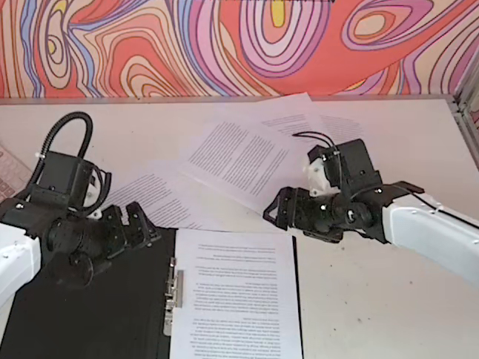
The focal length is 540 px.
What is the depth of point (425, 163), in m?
1.134
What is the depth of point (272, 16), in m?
1.127
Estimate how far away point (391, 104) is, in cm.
126.4
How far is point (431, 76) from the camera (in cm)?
125.9
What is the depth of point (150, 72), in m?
1.226
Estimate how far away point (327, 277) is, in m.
0.957
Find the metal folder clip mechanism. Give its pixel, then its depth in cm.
(176, 294), 92.1 cm
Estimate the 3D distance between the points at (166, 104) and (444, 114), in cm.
63.3
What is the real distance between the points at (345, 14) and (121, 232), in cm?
68.8
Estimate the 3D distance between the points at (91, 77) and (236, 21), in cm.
34.6
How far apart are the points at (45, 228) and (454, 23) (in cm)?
97.7
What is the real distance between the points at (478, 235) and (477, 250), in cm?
2.7
